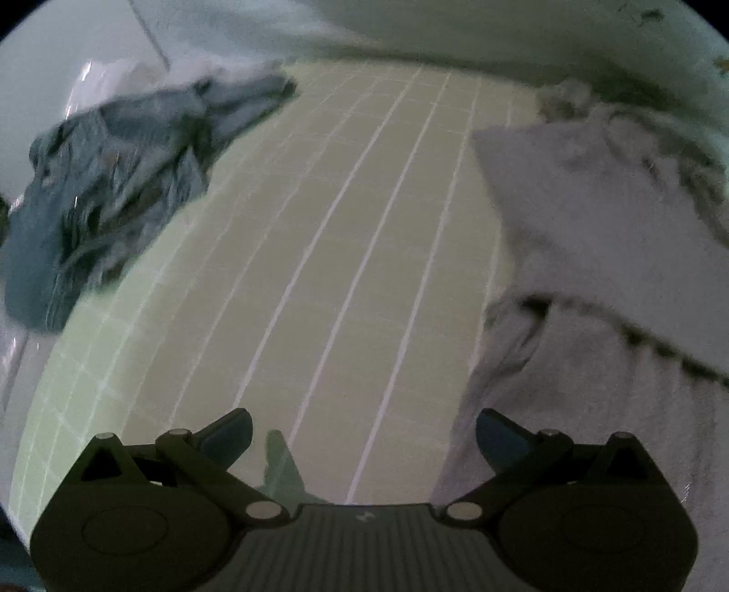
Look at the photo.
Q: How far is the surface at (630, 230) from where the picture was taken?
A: 177 millimeters
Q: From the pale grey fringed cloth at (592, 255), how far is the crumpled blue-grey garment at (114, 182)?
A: 372 millimeters
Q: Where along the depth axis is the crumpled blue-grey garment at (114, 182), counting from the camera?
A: 219 millimeters
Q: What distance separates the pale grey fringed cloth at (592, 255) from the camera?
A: 166 millimeters
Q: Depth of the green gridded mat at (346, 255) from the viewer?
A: 211 millimeters
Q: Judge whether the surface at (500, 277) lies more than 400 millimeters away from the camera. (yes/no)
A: no
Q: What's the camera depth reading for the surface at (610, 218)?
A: 183 millimeters
